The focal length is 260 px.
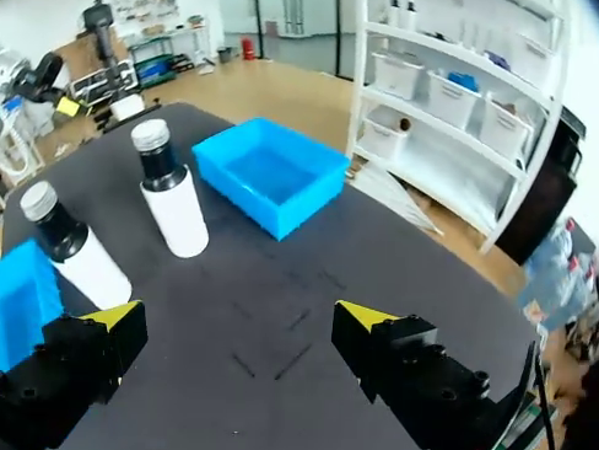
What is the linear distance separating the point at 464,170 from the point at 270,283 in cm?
176.1

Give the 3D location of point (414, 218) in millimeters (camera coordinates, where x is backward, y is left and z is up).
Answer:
(-1434, -684, 34)

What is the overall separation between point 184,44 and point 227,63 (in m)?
0.949

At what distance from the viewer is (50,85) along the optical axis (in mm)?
267

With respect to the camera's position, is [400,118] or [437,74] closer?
[437,74]

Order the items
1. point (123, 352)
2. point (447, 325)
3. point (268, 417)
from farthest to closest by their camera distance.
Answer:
point (447, 325)
point (268, 417)
point (123, 352)

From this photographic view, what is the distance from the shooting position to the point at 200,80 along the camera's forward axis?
3075 mm

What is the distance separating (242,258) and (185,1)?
5.049 metres

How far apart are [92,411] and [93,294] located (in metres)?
0.159

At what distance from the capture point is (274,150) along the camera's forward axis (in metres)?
0.522

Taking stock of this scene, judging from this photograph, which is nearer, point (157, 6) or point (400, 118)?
point (400, 118)

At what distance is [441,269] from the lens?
1.195 feet

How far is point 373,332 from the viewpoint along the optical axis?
8.0cm

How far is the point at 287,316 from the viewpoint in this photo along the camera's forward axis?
31.0cm

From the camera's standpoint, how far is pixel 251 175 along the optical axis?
0.477 meters

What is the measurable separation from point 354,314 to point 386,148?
5.186 feet

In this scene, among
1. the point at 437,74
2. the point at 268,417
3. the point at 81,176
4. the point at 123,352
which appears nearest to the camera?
the point at 123,352

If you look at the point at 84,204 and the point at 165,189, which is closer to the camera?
the point at 165,189

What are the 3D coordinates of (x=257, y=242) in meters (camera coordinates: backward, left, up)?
(-0.381, 0.062, -0.027)

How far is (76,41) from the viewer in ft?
6.078

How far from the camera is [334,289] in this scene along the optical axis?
33.8 centimetres

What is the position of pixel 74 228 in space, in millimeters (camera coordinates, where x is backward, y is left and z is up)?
(-189, 224, -6)

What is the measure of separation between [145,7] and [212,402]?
4.922 meters
